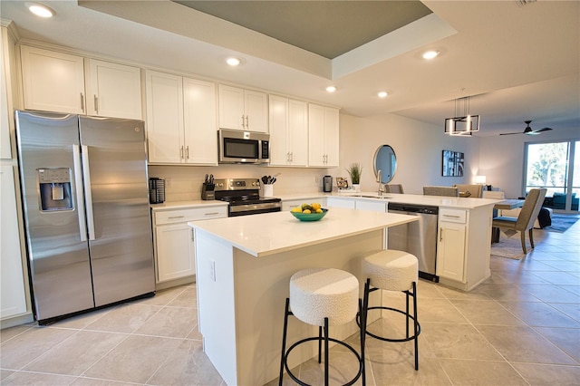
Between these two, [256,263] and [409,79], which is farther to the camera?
[409,79]

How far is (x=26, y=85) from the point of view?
2.26 meters

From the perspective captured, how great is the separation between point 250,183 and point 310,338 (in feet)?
8.45

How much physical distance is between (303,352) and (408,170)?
5.87 metres

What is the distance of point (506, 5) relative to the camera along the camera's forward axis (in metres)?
1.83

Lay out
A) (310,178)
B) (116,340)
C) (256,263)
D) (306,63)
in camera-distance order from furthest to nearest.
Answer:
(310,178) > (306,63) > (116,340) > (256,263)

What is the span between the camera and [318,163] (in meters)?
4.43

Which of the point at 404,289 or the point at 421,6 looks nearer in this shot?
the point at 404,289

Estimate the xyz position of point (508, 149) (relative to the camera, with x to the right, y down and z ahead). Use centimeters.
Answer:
(746, -150, 898)

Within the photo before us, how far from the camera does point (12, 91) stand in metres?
2.11

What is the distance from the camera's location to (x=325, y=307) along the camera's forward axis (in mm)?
1282

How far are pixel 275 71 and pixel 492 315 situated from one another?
3225mm

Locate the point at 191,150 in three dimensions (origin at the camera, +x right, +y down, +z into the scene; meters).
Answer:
(-1.18, -0.51, 3.16)

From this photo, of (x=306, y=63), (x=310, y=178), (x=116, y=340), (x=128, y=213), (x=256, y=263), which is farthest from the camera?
(x=310, y=178)

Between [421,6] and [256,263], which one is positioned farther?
[421,6]

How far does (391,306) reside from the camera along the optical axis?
8.18 ft

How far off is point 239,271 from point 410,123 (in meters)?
6.57

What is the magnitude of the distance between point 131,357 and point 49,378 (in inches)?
17.4

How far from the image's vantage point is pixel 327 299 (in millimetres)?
1281

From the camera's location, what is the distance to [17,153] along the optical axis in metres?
2.12

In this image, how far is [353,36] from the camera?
106 inches

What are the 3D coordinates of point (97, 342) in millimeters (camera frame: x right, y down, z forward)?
(-1448, 1127, 1981)

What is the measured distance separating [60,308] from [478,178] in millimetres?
10893
